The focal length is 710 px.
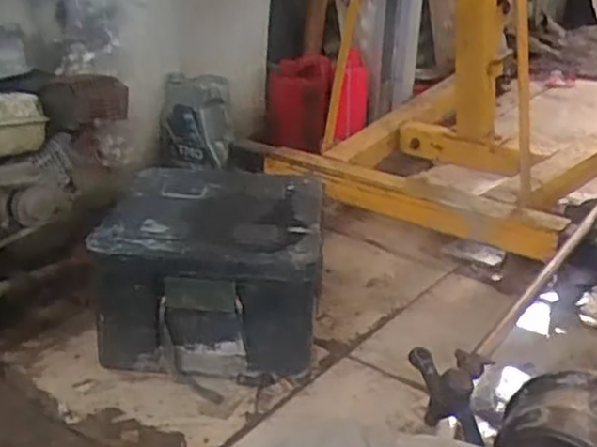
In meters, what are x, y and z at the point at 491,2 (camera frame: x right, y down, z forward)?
(0.433, -0.498, 1.614)

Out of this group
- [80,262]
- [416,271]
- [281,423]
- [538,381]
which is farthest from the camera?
[416,271]

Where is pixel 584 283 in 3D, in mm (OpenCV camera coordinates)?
(531, 111, 1343)

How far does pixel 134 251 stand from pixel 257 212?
9.31 inches

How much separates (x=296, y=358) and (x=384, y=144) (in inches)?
32.80

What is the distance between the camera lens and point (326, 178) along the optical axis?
1569mm

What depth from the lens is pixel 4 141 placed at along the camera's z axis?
1.160 m

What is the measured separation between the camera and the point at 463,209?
141.2 cm

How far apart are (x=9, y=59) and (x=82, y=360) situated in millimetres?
540

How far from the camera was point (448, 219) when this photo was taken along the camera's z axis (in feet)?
4.670

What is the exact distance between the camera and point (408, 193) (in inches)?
58.71

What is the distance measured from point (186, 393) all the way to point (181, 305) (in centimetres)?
14.3

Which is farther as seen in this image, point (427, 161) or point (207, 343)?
point (427, 161)

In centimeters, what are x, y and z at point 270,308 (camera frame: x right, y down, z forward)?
(-4.5, 13.5, 111.9)

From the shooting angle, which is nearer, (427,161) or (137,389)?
(137,389)

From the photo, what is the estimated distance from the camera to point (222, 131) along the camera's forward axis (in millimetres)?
1685

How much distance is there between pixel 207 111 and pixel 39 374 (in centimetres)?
76.2

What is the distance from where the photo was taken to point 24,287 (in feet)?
4.041

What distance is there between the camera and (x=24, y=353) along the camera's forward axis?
1172 millimetres

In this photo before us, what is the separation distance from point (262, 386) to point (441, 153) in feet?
3.291

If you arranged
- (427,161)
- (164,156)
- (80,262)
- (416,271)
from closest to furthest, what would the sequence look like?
(80,262)
(416,271)
(164,156)
(427,161)

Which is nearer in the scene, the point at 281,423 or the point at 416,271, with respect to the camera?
the point at 281,423

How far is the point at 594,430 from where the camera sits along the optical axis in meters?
0.764
